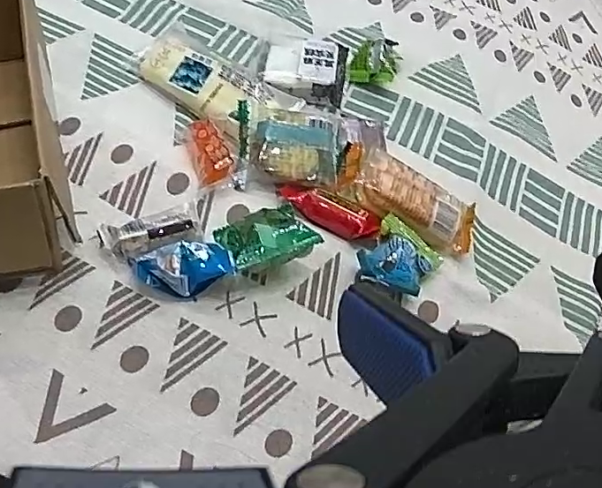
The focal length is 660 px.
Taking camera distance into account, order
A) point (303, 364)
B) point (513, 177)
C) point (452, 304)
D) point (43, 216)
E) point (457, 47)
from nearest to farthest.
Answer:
point (43, 216) → point (303, 364) → point (452, 304) → point (513, 177) → point (457, 47)

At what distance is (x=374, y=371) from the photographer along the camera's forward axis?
127 mm

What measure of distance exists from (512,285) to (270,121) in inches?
8.20

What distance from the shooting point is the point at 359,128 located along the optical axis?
1.541 ft

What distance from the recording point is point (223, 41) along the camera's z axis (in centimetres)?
53.5

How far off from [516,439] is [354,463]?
20 millimetres

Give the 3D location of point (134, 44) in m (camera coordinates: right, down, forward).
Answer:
(-0.134, -0.164, 0.510)

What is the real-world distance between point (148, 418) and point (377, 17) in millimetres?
439

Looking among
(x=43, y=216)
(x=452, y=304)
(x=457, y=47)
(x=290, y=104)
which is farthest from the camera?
(x=457, y=47)

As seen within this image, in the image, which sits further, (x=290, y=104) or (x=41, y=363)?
(x=290, y=104)

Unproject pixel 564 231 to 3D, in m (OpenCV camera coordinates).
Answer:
(0.216, -0.003, 0.506)

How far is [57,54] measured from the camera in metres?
0.482

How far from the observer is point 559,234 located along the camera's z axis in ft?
1.650

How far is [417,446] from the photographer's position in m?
0.075

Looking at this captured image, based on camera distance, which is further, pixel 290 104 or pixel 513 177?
pixel 513 177

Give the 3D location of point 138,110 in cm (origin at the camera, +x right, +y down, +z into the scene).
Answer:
(-11.9, -9.8, 46.8)

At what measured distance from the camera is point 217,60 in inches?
18.53

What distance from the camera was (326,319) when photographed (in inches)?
15.62

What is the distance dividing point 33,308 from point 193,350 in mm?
95

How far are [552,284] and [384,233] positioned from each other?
151 millimetres

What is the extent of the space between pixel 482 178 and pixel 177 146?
0.780ft

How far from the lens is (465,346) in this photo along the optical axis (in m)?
0.102

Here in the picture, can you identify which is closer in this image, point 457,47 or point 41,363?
point 41,363
